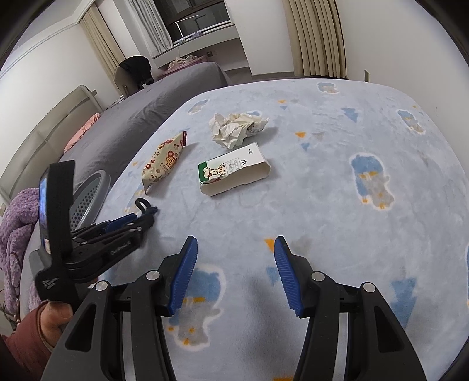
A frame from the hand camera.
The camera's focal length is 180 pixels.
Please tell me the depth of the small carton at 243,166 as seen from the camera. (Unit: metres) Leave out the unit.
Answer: 0.201
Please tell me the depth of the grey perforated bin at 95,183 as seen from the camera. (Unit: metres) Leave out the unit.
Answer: 0.416
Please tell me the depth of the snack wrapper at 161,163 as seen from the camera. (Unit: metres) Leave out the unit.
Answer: 0.265
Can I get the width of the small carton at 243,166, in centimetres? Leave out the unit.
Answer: 4.3
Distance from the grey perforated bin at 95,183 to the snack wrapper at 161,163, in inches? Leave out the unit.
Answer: 13.3
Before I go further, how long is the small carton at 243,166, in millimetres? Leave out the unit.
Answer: 78
